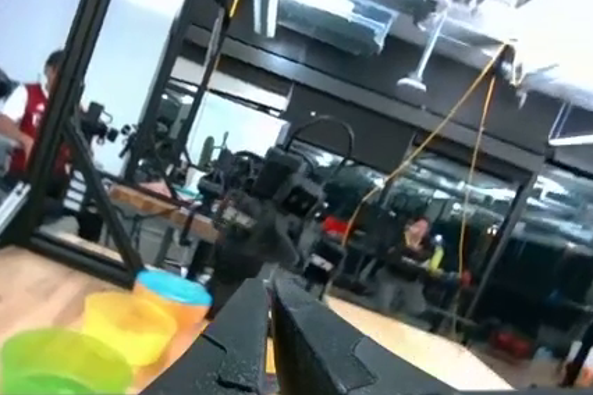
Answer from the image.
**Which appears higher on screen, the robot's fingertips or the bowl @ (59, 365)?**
The robot's fingertips

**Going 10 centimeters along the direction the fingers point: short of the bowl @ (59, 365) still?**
Yep

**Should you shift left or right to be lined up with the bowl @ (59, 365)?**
Left

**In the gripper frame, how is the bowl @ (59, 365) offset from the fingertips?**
Left: 18.6 centimeters, then down: 23.1 centimeters, then forward: 27.8 centimeters

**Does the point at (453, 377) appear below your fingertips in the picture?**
Yep

